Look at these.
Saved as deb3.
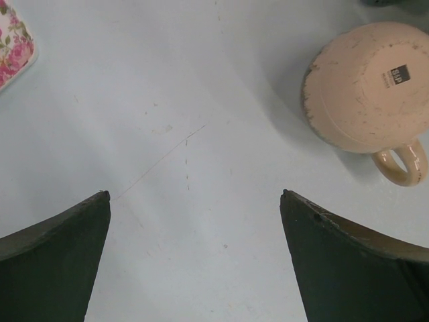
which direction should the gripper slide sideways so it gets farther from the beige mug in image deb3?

left

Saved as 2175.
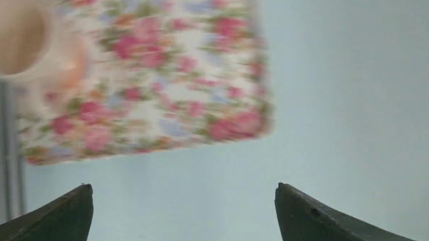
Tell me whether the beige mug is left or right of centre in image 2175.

left

